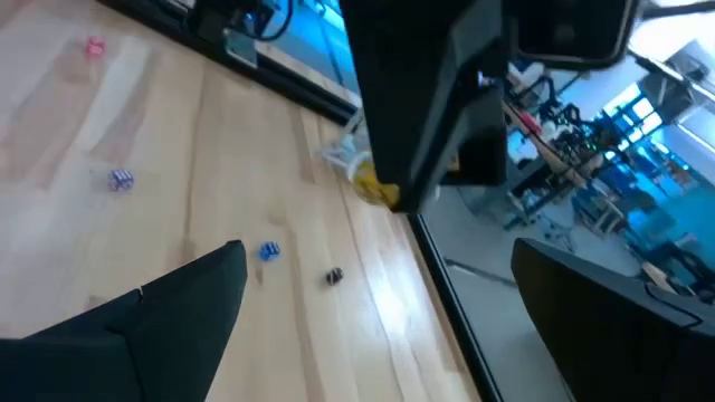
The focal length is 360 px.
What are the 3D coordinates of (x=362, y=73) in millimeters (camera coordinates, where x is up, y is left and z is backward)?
(46, -3, -134)

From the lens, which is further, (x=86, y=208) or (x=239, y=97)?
(x=239, y=97)

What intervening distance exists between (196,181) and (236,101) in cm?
19.2

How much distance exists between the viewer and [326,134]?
2.052 ft

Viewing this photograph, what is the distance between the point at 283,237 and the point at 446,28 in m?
0.309

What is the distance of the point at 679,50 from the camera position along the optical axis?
3570 millimetres

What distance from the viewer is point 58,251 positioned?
24.8cm

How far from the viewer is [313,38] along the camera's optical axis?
3442mm

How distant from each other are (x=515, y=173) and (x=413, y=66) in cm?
365.5

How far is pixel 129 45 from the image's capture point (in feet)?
1.464

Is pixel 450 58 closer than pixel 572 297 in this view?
No

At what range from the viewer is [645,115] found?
3.698 meters

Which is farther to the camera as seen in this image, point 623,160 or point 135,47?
point 623,160

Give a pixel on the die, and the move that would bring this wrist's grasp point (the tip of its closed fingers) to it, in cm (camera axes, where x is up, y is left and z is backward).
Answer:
(335,276), offset (-6.4, 3.2, -28.2)

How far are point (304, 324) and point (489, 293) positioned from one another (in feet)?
8.349

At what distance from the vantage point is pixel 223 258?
0.302ft

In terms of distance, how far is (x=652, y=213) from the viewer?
4.041m

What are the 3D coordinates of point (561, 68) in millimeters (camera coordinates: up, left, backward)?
(62, -98, -172)
